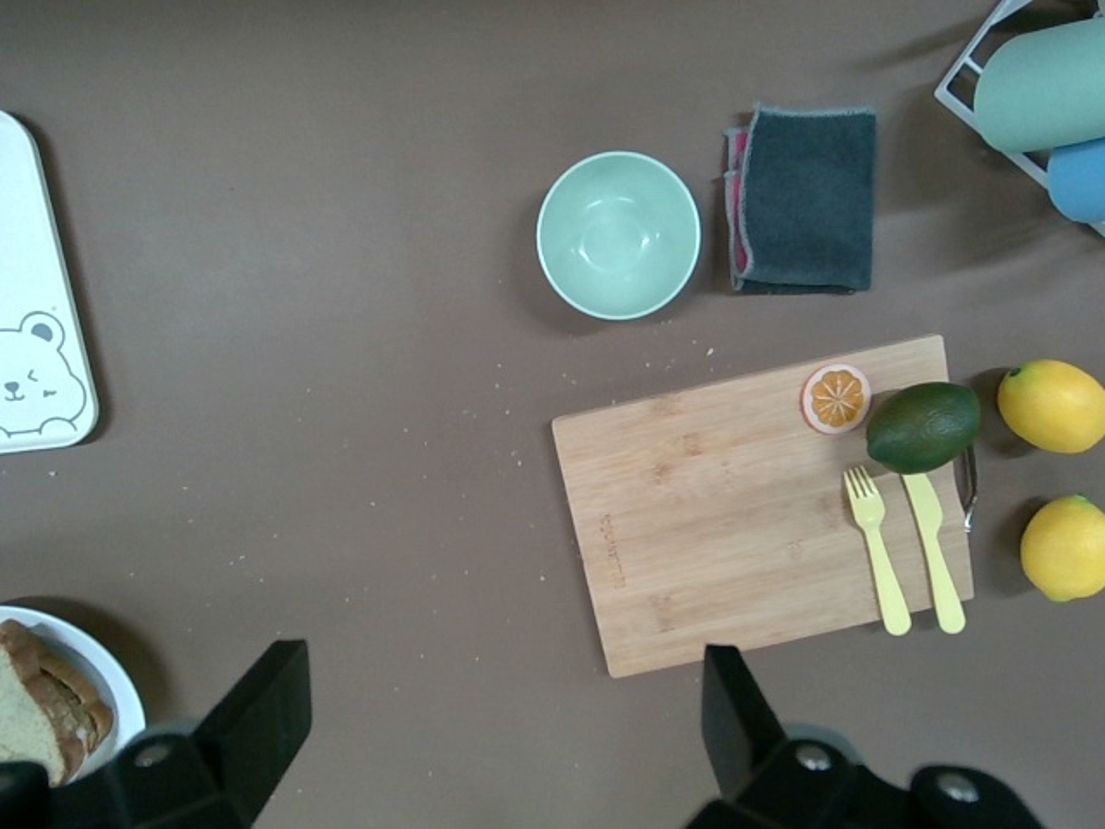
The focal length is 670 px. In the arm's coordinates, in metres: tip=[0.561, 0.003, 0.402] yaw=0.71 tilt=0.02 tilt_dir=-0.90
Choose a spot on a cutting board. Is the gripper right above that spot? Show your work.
Cutting board: at (719, 536)
Spot straight below the gripper: (539, 421)
Error right in the image: about 0.151 m
Error up in the image: about -0.101 m
Image right, in the arm's axes = (cos(yaw), sin(yaw)) = (cos(0.71), sin(0.71)) = (0.758, 0.652)
Image up, in the arm's axes = (-sin(yaw), cos(yaw)) = (-0.652, 0.758)
Move = error right * image right + error up * image up = 0.151 * (0.758, 0.652) + (-0.101) * (-0.652, 0.758) = (0.180, 0.022) m
New position = tip + move = (0.561, 0.003) + (0.180, 0.022) = (0.741, 0.025) m
Distance to move = sqrt(0.180^2 + 0.022^2) = 0.181 m
Lined up (within 0.02 m)? 0.181 >= 0.02, so no
